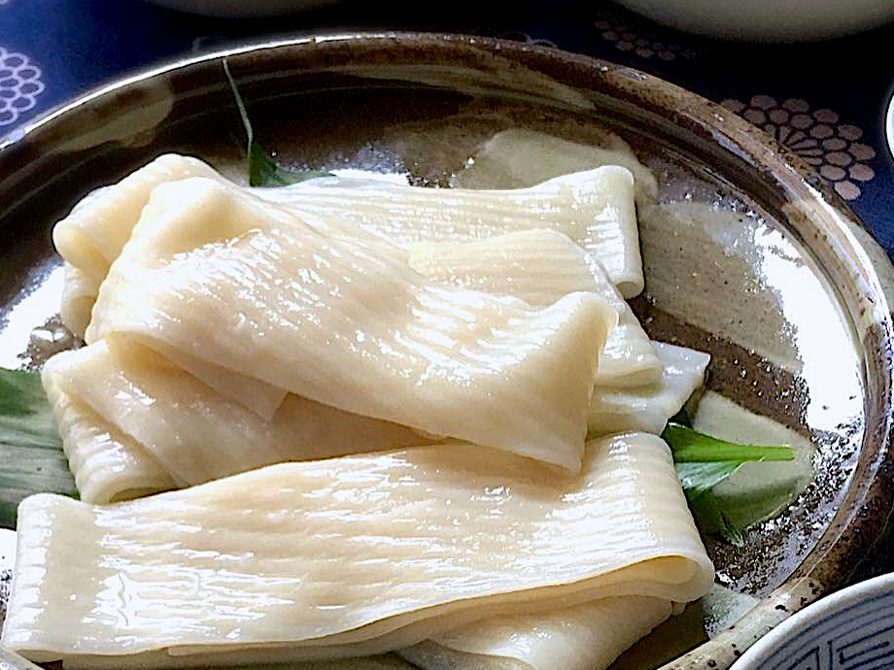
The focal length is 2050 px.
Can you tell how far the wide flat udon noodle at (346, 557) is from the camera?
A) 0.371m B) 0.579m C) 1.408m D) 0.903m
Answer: A
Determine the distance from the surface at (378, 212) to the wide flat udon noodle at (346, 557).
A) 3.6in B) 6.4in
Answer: A
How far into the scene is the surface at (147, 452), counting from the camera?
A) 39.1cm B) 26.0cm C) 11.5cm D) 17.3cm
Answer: A
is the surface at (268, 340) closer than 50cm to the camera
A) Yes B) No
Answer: A
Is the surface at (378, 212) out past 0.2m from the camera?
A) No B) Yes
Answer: B
